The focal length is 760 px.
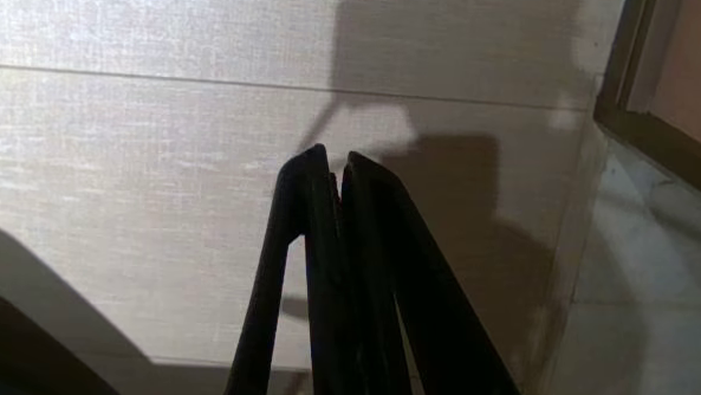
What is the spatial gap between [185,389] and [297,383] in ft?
0.261

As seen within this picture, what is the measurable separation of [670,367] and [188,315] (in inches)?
13.24

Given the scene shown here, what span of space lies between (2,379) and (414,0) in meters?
0.362

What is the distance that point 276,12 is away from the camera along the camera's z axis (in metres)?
0.440

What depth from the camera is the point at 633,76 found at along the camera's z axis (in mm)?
434

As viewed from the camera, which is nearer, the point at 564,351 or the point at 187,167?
the point at 187,167

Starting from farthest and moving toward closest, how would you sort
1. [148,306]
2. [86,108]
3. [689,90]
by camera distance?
[148,306], [86,108], [689,90]

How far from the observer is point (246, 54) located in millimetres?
448

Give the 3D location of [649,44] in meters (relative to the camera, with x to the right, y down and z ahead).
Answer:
(0.157, -0.082, 0.422)

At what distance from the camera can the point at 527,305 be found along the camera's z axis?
521 millimetres

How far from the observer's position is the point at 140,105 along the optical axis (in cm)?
45.4

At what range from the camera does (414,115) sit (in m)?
0.468

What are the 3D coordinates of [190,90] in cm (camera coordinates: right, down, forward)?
(-9.6, -6.5, 45.3)

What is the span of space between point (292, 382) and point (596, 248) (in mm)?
222

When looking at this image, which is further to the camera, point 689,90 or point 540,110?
point 540,110

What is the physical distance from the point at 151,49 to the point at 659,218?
335 mm

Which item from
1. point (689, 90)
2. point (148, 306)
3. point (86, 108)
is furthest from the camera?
point (148, 306)

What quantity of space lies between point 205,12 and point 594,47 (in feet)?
0.747

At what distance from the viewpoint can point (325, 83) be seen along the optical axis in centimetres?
45.7

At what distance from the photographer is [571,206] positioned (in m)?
0.498

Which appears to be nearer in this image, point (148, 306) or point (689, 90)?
point (689, 90)

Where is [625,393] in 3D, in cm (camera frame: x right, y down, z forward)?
(19.2, 13.8, 55.8)

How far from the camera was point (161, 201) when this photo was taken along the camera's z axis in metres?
0.478
